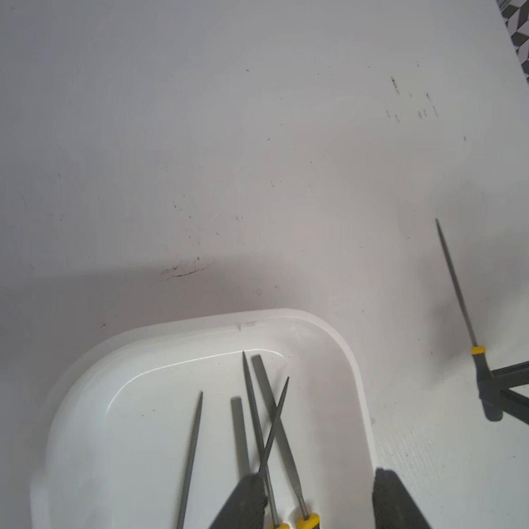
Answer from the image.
### From the wrist camera view, is the thin grey shaft at (457, 287) on the gripper's left side? Return JSON.
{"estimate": false}

### How far does the TCP still need to travel forward to reach the level of the thin grey shaft at (457, 287)? Report lengths in centimetres. Return JSON.
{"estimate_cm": 26.9}

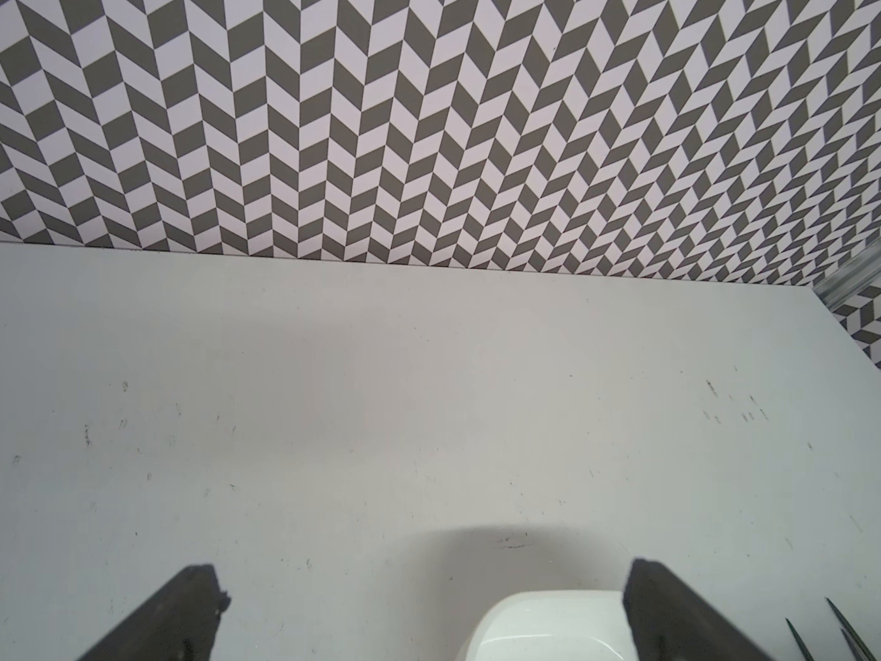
### From the wrist camera view, is the storage box at (541, 642) on the gripper's left side? Return JSON.
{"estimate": false}

### How far does the TCP still need to travel forward to reach the level of the storage box at (541, 642)? Report lengths in centimetres. Return JSON.
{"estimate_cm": 11.6}

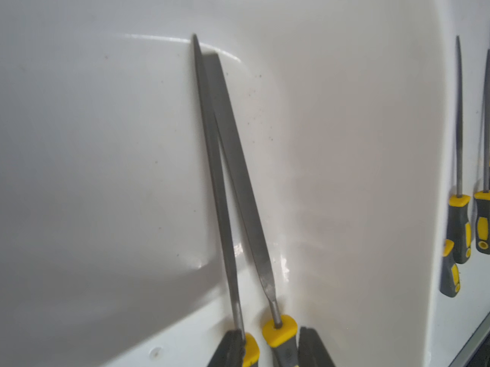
### From the wrist camera view, is the file at (219, 192) on the gripper's left side? Return JSON.
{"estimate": true}

### How far does the TCP still need to travel forward to reach the level of the file at (219, 192)? Report lengths in centimetres. Return JSON.
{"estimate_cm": 2.9}

